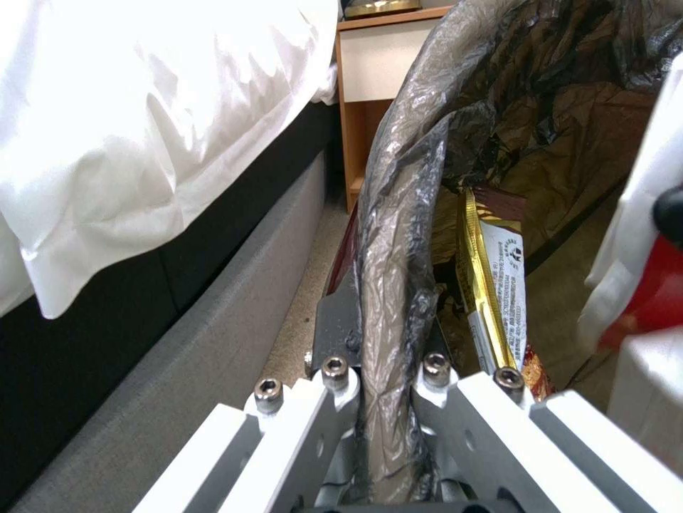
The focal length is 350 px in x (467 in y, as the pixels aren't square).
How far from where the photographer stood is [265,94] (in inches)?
21.52

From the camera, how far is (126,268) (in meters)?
0.40

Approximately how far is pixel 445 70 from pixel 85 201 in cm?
25.4

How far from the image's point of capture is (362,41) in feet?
3.03

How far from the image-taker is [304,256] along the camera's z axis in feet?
2.92

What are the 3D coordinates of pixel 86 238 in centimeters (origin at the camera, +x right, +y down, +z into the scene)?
(-19.2, -1.2, 25.8)

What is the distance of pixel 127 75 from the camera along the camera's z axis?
32.4 centimetres

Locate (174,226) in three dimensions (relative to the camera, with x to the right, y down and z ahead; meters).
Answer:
(-0.191, -0.028, 0.398)

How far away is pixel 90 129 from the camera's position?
24.6 centimetres

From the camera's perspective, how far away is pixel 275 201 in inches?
29.10

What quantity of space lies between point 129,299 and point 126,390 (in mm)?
79

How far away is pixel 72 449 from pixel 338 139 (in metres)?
0.97

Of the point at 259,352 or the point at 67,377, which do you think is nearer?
the point at 67,377

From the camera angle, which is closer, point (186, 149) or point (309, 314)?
point (186, 149)

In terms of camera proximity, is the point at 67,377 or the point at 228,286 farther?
the point at 228,286

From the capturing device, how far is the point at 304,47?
25.07 inches

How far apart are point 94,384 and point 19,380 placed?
0.246 feet
